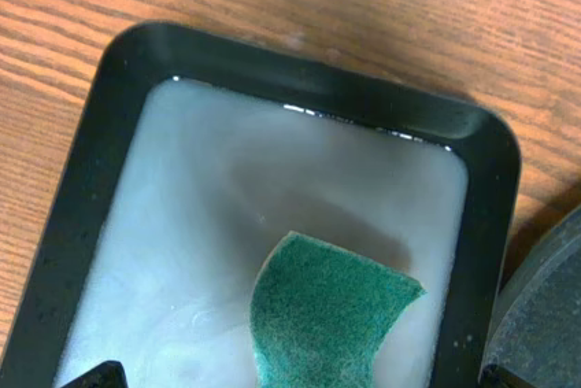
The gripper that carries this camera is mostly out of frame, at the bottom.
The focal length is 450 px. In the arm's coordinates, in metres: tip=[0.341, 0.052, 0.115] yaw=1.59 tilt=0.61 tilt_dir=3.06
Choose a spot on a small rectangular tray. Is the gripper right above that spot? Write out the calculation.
Small rectangular tray: pixel (159, 51)
Going straight down, the gripper lands at: (283, 343)
Error right in the picture ≈ -0.058 m
Error up in the picture ≈ 0.131 m
Picture right, in the arm's axes = (cos(yaw), sin(yaw)) = (cos(1.59), sin(1.59)) = (-0.019, 1.000)
Picture up, in the arm's axes = (-sin(yaw), cos(yaw)) = (-1.000, -0.019)
Move = error right · picture right + error up · picture up = -0.058 · (-0.019, 1.000) + 0.131 · (-1.000, -0.019) = (-0.130, -0.060) m
New position = tip + move = (0.341, 0.052) + (-0.130, -0.060) = (0.211, -0.008) m
Length of the move = √((-0.130)² + (-0.060)²) = 0.143 m
Lined up (within 0.02 m)? 0.143 ≥ 0.02, so no
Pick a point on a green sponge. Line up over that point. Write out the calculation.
Green sponge: pixel (330, 298)
Going straight down, the gripper lands at: (283, 343)
Error right in the picture ≈ 0.020 m
Error up in the picture ≈ 0.020 m
Picture right, in the arm's axes = (cos(yaw), sin(yaw)) = (cos(1.59), sin(1.59)) = (-0.019, 1.000)
Picture up, in the arm's axes = (-sin(yaw), cos(yaw)) = (-1.000, -0.019)
Move = error right · picture right + error up · picture up = 0.020 · (-0.019, 1.000) + 0.020 · (-1.000, -0.019) = (-0.020, 0.020) m
New position = tip + move = (0.341, 0.052) + (-0.020, 0.020) = (0.321, 0.072) m
Length of the move = √((-0.020)² + 0.020²) = 0.028 m
Lined up to begin with (within 0.02 m)? 0.028 ≥ 0.02, so no
